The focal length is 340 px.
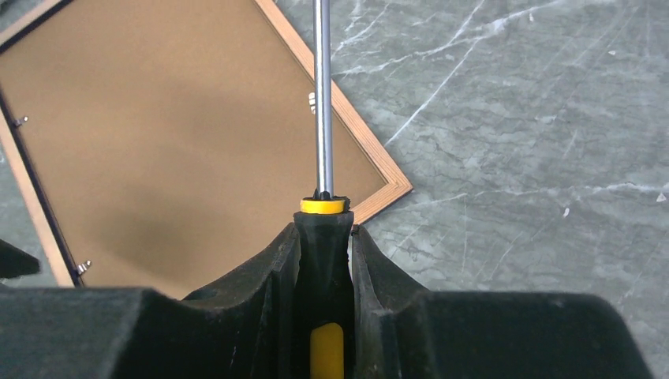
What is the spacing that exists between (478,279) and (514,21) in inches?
9.63

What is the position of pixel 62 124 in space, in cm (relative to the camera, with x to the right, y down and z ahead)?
(-32.2, -7.4, 39.2)

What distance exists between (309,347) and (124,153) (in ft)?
1.16

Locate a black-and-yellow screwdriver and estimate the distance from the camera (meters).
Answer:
(322,118), 0.119 meters

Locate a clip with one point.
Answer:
(312,100)

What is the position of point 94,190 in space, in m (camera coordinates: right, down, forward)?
(-0.268, 0.003, 0.368)

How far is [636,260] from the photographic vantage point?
0.27 metres

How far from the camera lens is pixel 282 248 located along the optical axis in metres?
0.11

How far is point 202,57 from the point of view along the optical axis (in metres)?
0.37

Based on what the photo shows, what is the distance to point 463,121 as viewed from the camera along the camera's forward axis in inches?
12.45

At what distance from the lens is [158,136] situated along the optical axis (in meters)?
0.37

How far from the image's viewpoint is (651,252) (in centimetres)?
27.3

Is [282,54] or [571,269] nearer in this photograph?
[571,269]

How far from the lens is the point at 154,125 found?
14.55 inches

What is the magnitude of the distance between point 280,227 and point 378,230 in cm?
9.1

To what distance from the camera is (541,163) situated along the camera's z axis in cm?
29.9

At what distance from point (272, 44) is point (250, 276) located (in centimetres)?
32.5

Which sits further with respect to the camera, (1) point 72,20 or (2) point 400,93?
(1) point 72,20

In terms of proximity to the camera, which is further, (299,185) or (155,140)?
(155,140)
